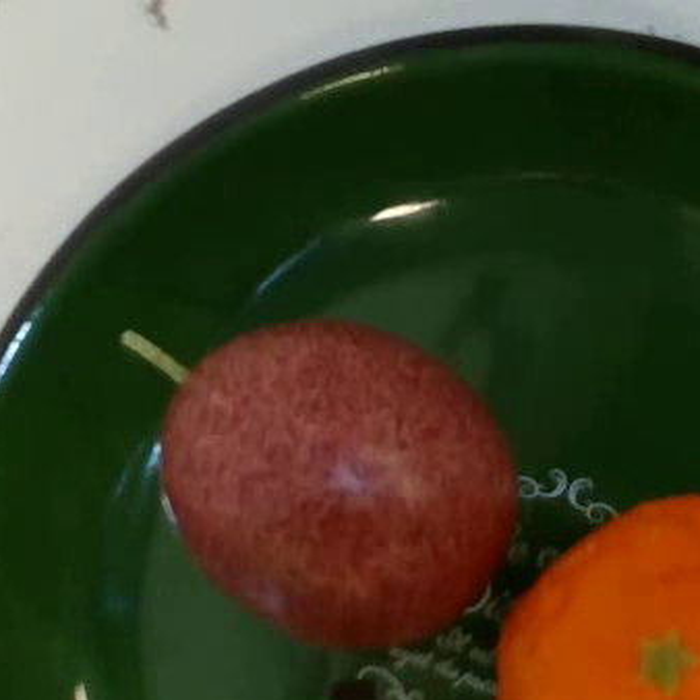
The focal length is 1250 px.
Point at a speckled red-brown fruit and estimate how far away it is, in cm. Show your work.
Pixel: (338, 479)
Opposite edges: (186, 379), (488, 580)
Apparent size = √((488 − 186)² + (580 − 379)²) = 363 px
True size ≈ 6.4 cm
Depth = focal length × true size ÷ apparent size = 1250 × 6.4 ÷ 363 = 22.0 cm
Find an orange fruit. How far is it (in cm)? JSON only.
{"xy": [680, 665], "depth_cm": 20.3}
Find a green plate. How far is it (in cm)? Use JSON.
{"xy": [30, 624], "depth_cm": 25.4}
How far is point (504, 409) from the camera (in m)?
0.259
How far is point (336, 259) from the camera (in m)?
0.268
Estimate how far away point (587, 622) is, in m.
0.208
